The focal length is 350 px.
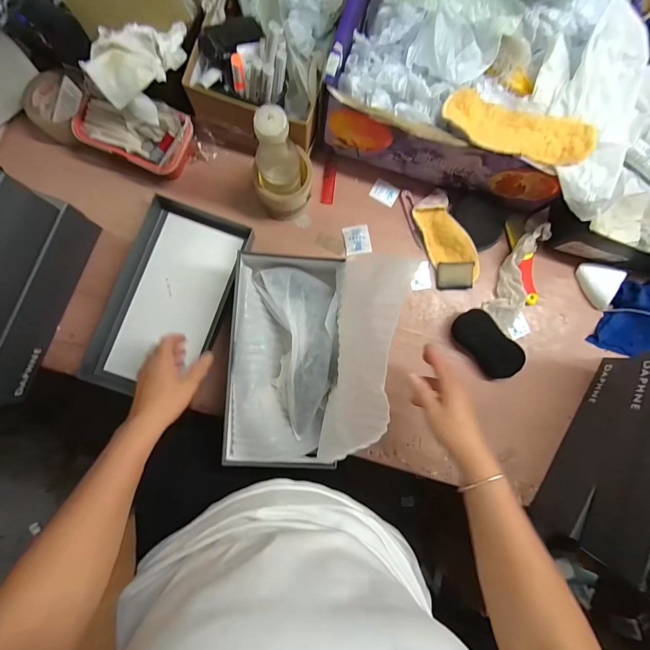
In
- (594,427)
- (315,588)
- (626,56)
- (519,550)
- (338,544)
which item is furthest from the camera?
(594,427)

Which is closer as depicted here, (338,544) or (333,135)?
(338,544)

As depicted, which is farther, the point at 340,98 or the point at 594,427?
the point at 594,427

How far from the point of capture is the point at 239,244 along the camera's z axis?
0.58 meters

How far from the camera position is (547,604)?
0.32 meters

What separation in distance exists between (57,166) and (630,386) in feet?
3.17

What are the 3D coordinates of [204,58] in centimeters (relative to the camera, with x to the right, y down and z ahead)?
(-17.3, -38.3, 50.3)

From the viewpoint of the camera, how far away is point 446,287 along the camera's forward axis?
1.977 feet

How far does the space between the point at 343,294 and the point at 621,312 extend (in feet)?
1.62

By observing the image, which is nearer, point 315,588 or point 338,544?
point 315,588

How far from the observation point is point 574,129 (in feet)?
1.52

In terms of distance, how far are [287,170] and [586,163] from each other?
15.83 inches

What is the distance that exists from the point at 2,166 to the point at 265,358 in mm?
547

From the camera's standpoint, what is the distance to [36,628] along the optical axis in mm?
252

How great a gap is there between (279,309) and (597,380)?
0.55 metres

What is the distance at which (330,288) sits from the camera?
0.54 meters

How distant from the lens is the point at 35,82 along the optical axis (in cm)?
53.9

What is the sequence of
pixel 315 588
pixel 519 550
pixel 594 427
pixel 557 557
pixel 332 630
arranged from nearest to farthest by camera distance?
1. pixel 332 630
2. pixel 315 588
3. pixel 519 550
4. pixel 594 427
5. pixel 557 557

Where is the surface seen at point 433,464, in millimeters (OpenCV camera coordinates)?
(180, 231, 582)

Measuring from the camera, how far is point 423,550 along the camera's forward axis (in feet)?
3.95

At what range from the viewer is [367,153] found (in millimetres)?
564

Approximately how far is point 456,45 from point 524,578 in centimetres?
62.3

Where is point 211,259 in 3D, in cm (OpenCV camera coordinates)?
(-18.7, -10.7, 57.6)
